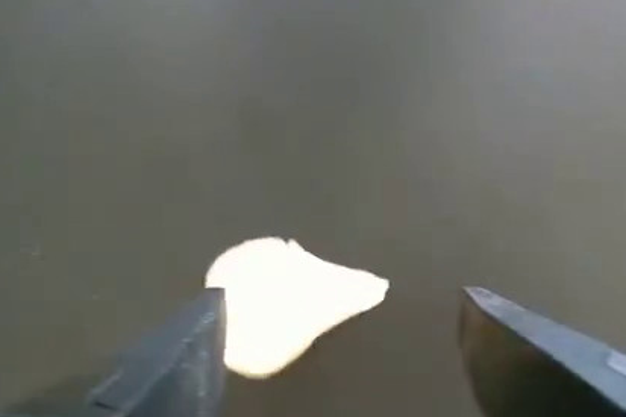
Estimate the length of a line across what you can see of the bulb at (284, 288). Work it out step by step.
Physical span ≈ 4.4 cm
Opposite edges: (251, 240), (317, 337)
Apparent span = √((317 − 251)² + (337 − 240)²) = 117 px
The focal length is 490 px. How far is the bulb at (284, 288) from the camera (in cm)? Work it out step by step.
Distance from the camera = focal length × physical span ÷ apparent span = 490 × 4.4 ÷ 117 = 18.4 cm
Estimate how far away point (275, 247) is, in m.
0.190
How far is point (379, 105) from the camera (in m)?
0.208
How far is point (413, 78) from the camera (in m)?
0.210
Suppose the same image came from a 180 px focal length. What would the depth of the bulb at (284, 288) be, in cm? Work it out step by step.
Distance from the camera = focal length × physical span ÷ apparent span = 180 × 4.4 ÷ 117 = 6.8 cm
